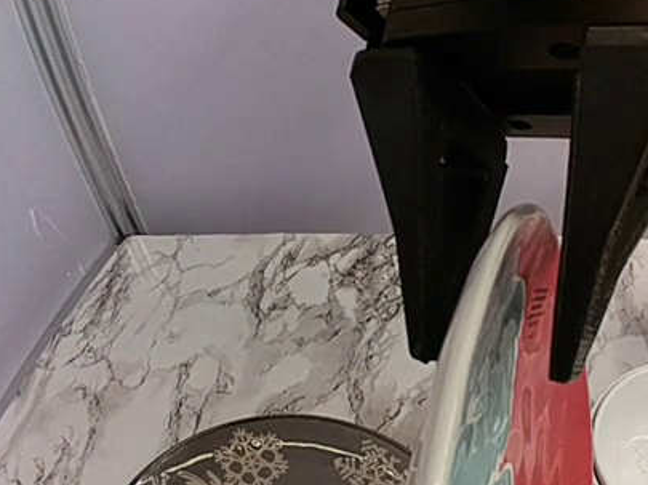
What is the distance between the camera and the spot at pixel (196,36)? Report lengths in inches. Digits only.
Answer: 19.5
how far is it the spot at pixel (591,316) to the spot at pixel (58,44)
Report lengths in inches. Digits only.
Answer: 23.1
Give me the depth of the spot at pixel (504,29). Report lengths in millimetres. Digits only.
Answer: 107
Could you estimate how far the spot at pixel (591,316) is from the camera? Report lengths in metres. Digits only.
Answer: 0.106
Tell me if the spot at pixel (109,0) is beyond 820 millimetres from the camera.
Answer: no
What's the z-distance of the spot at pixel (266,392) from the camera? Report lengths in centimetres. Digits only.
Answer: 39.4
